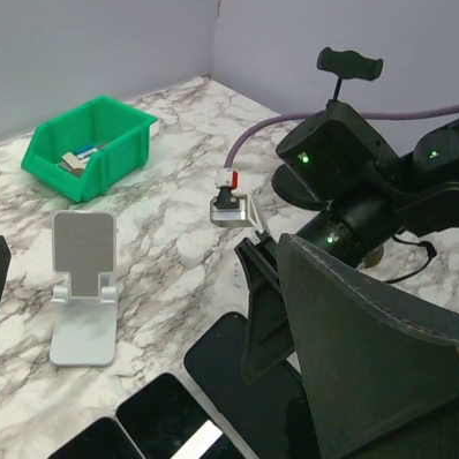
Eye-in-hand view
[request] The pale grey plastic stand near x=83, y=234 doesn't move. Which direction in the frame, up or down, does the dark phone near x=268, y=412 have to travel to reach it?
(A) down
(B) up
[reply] (B) up
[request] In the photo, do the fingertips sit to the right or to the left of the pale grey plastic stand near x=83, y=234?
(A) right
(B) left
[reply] (A) right
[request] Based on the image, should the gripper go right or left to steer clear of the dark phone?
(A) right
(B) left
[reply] (B) left
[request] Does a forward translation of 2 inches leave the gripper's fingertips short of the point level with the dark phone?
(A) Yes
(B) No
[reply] (B) No
